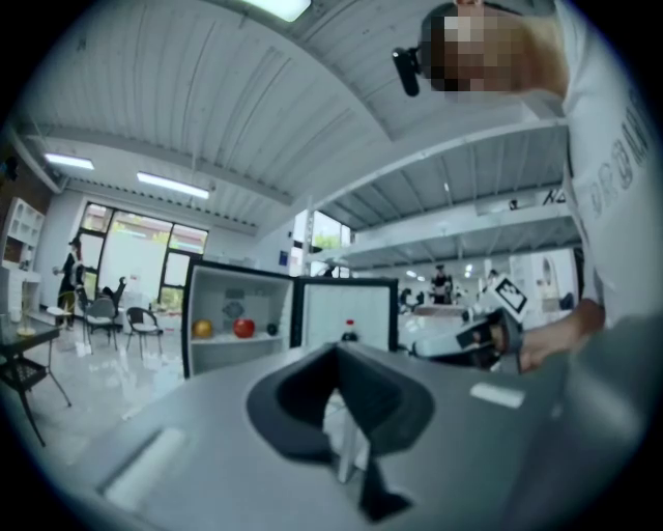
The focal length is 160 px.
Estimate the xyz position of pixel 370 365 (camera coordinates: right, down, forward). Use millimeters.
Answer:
(21, 55, 76)

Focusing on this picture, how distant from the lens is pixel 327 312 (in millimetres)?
595

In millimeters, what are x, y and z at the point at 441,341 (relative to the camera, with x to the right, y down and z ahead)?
(122, 86, 144)

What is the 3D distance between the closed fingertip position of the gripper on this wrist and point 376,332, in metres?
0.52

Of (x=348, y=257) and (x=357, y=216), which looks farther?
(x=357, y=216)

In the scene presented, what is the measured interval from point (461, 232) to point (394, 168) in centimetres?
50.0

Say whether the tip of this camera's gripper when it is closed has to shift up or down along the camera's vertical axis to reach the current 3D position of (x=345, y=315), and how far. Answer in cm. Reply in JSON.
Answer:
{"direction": "down", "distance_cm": 14.3}

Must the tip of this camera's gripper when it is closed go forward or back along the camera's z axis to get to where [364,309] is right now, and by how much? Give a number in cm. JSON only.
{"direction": "forward", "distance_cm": 47.5}

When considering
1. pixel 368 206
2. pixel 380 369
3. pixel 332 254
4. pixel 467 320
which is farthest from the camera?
pixel 368 206

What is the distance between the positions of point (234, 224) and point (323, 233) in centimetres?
260.5

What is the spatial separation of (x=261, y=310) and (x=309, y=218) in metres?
0.81

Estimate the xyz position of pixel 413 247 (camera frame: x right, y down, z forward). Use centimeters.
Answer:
(40.7, -8.9, 73.1)

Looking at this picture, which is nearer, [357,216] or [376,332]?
[376,332]

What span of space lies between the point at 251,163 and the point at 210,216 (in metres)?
2.25

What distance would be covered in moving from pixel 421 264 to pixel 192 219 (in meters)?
4.47

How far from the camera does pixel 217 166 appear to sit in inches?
70.23

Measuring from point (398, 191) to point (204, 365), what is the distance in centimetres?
141.0

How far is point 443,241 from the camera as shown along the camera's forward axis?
0.65 metres

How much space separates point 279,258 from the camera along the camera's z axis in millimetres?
4453

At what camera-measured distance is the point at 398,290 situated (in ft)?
1.94

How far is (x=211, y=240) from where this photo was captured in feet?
10.54

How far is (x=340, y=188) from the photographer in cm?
213.8

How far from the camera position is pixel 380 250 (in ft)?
2.59

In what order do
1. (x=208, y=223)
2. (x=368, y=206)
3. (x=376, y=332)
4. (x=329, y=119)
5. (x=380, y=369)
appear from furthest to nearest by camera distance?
(x=208, y=223), (x=329, y=119), (x=368, y=206), (x=376, y=332), (x=380, y=369)

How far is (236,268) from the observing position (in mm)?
493

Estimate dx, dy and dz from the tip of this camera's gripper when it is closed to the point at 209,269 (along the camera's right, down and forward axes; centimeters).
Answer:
(-40.3, -4.0, 31.8)

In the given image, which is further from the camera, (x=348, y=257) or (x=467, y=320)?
(x=348, y=257)
